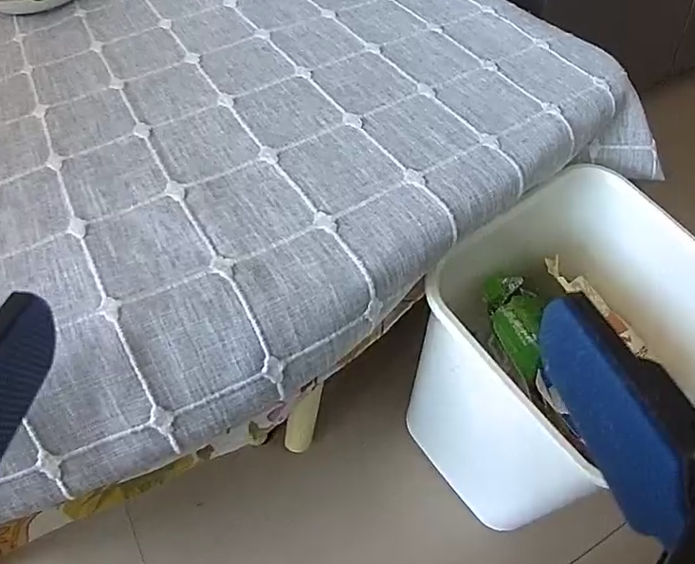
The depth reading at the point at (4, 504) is two hundred seventy-one millimetres.
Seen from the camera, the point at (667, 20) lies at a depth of eight hundred two millimetres.
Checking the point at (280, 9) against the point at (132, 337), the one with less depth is the point at (132, 337).
